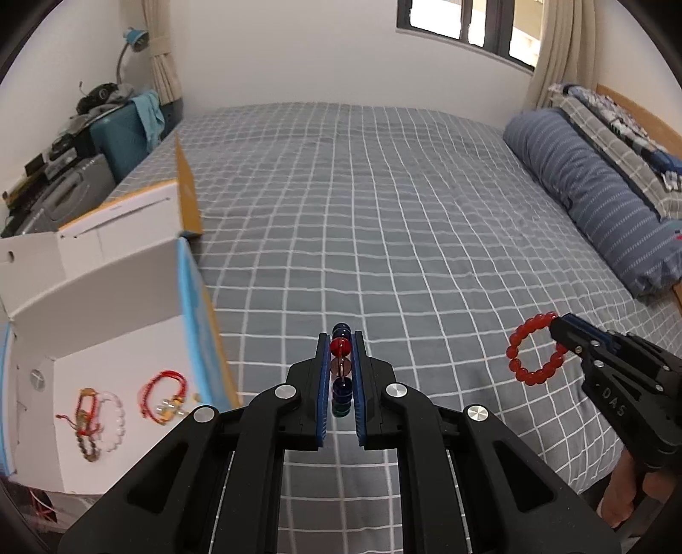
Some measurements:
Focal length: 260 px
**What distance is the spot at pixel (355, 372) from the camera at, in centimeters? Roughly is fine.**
around 9 cm

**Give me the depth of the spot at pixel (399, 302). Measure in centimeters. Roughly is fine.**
around 34 cm

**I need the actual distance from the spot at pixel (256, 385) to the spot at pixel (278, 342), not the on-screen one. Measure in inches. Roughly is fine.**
around 2 in

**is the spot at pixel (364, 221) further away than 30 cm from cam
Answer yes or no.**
yes

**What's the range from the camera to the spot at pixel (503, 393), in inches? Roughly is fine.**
around 10 in

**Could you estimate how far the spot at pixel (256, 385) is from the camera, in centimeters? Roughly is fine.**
around 26 cm

